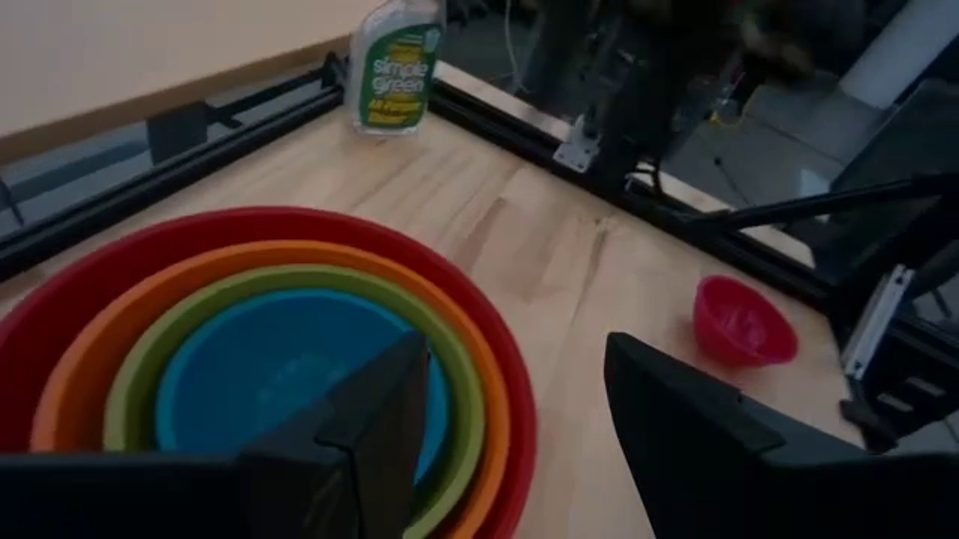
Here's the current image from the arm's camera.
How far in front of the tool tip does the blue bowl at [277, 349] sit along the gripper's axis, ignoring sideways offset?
Roughly 17.7 cm.
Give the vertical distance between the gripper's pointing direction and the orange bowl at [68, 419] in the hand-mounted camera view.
Down 7.3 cm.
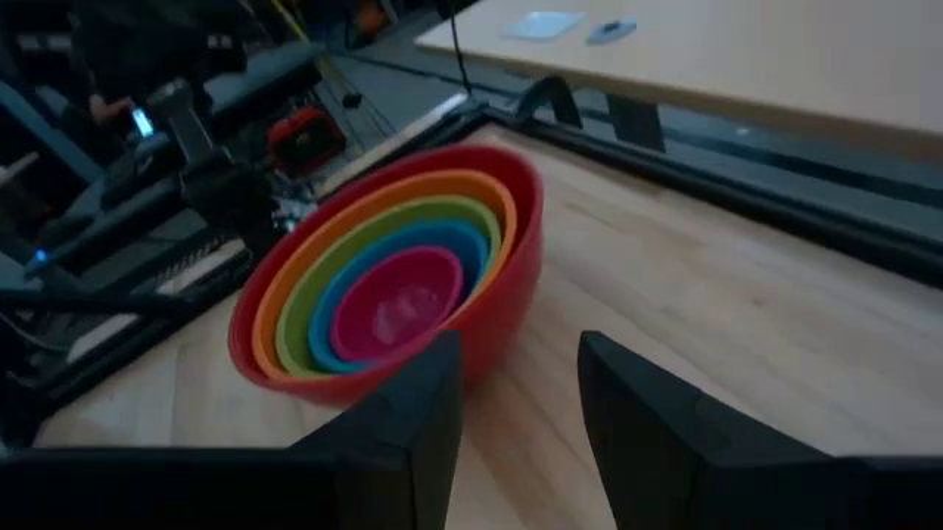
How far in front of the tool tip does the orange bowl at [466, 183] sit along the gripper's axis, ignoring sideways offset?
Roughly 30.8 cm.
